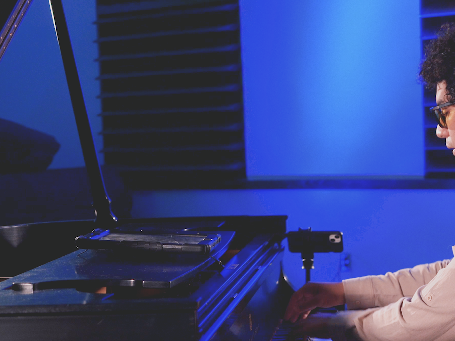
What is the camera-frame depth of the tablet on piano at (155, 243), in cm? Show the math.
Edges: (75, 240), (220, 243)
Physical size parallel to the image plane ≈ 33.1 cm
Apparent size = √((220 - 75)² + (243 - 240)²) = 145 px
Focal length ≈ 650 px
Depth = focal length × physical size / apparent size = 650 × 33.1 / 145 = 148.4 cm
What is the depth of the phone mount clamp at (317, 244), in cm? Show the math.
Edges: (288, 248), (343, 248)
Physical size parallel to the image plane ≈ 18.0 cm
Apparent size = 343 - 288 = 55 px
Depth = focal length × physical size / apparent size = 650 × 18.0 / 55 = 212.7 cm
